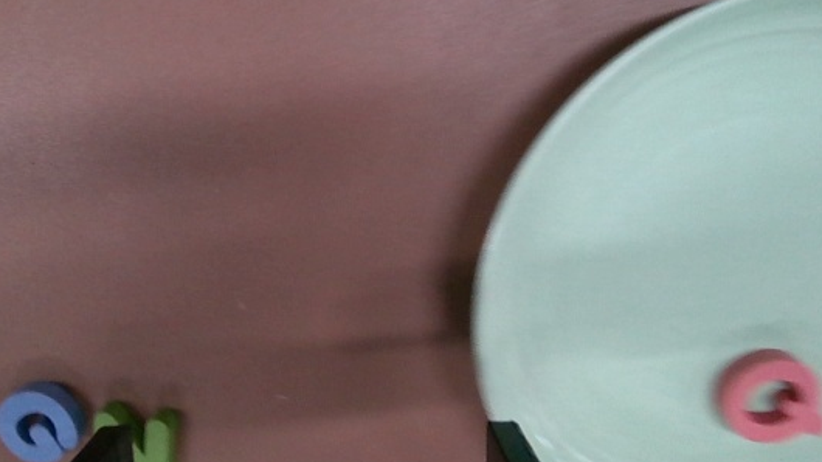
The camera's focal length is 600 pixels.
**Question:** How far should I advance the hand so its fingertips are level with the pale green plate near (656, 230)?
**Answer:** 4.2 centimetres

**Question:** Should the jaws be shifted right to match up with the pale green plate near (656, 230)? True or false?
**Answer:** True

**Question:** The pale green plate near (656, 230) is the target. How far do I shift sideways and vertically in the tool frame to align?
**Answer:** Right 11.4 centimetres / up 5.0 centimetres

